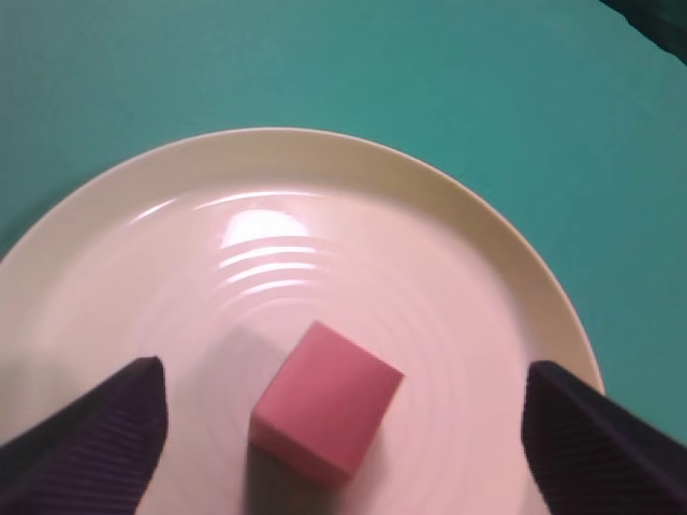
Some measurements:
How far into the scene is the spot at (117, 151), counting from the camera, in meters? Digits only.
0.210
Let me know the depth of the cream plate at pixel (430, 181). In meters, please. Digits only.
0.203
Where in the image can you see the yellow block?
no yellow block visible
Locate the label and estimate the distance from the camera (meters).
not in view
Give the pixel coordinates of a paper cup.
can't see any paper cup
